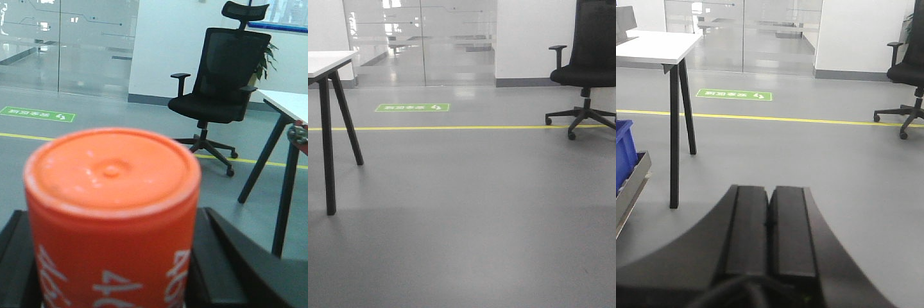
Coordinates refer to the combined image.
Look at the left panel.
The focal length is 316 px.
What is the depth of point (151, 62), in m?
3.778
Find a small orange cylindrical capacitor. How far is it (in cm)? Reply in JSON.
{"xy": [112, 186], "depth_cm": 7.7}
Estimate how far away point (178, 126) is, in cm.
328.8
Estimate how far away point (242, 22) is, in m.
2.408
